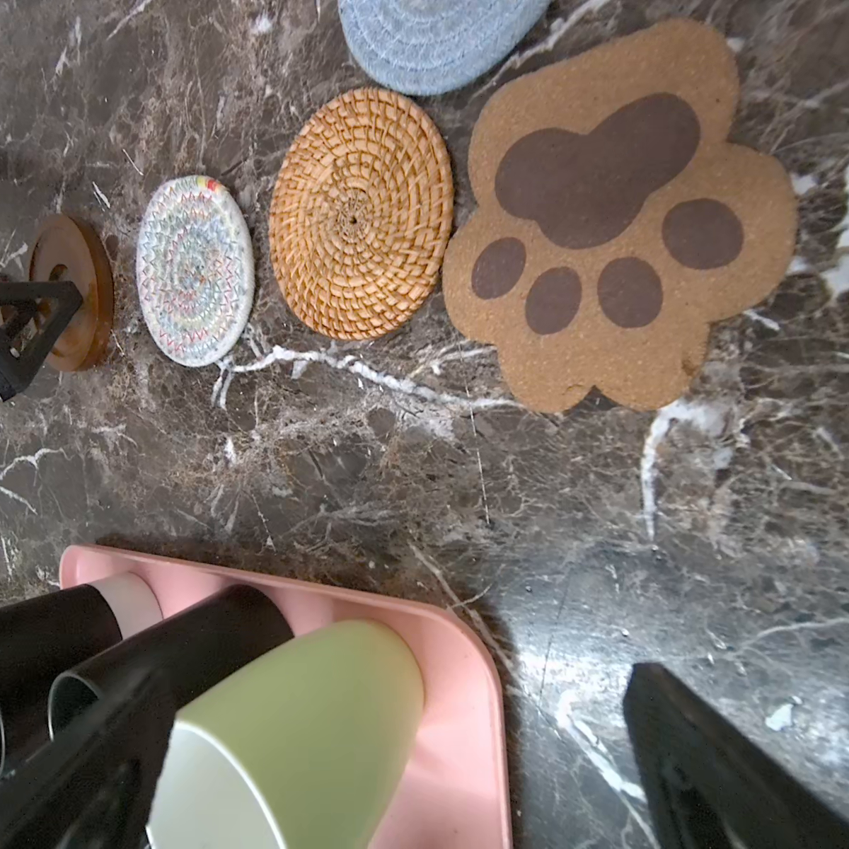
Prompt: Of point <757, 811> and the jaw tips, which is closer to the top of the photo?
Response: the jaw tips

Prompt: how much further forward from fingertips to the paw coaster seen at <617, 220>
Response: 0.12m

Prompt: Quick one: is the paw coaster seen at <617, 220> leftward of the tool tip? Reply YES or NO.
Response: NO

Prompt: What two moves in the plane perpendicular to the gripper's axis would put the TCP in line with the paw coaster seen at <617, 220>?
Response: 0.08m to the right, 0.07m up

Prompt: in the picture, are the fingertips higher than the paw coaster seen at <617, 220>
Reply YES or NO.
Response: NO

